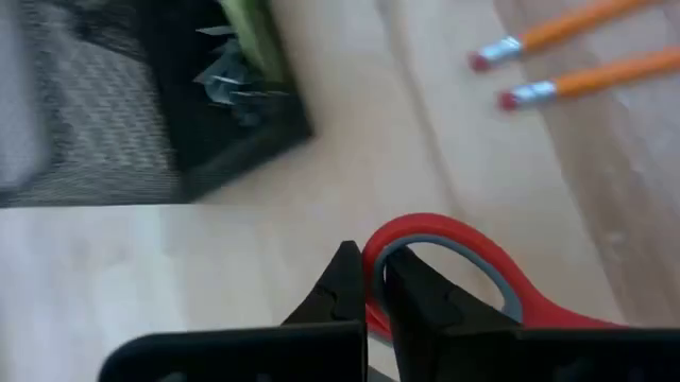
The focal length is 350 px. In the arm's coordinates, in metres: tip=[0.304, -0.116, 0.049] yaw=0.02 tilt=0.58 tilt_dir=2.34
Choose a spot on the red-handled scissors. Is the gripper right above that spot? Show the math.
Red-handled scissors: at (436, 228)
Spot straight below the gripper: (417, 240)
Offset right in the picture ≈ 0.019 m
Offset up in the picture ≈ 0.009 m
Picture right, in the arm's axes = (cos(yaw), sin(yaw)) = (cos(0.02), sin(0.02)) = (1.000, 0.020)
Picture up, in the arm's axes = (-sin(yaw), cos(yaw)) = (-0.020, 1.000)
Move = offset right * picture right + offset up * picture up = 0.019 * (1.000, 0.020) + 0.009 * (-0.020, 1.000) = (0.019, 0.009) m
New position = tip + move = (0.304, -0.116) + (0.019, 0.009) = (0.323, -0.107) m
Length of the move = sqrt(0.019^2 + 0.009^2) = 0.021 m
Lined up (within 0.02 m)? 0.021 >= 0.02, so no
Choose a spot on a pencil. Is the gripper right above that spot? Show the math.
Pencil: at (587, 81)
Spot straight below the gripper: (417, 240)
Offset right in the picture ≈ 0.071 m
Offset up in the picture ≈ 0.066 m
Picture right, in the arm's axes = (cos(yaw), sin(yaw)) = (cos(0.02), sin(0.02)) = (1.000, 0.020)
Picture up, in the arm's axes = (-sin(yaw), cos(yaw)) = (-0.020, 1.000)
Move = offset right * picture right + offset up * picture up = 0.071 * (1.000, 0.020) + 0.066 * (-0.020, 1.000) = (0.070, 0.067) m
New position = tip + move = (0.304, -0.116) + (0.070, 0.067) = (0.374, -0.049) m
Length of the move = sqrt(0.070^2 + 0.067^2) = 0.097 m
Lined up (within 0.02 m)? 0.097 >= 0.02, so no
